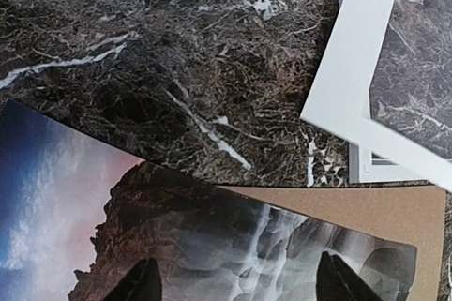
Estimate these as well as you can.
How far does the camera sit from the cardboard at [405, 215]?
276mm
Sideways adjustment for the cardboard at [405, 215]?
Right: 170mm
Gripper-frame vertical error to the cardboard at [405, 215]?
Down: 127mm
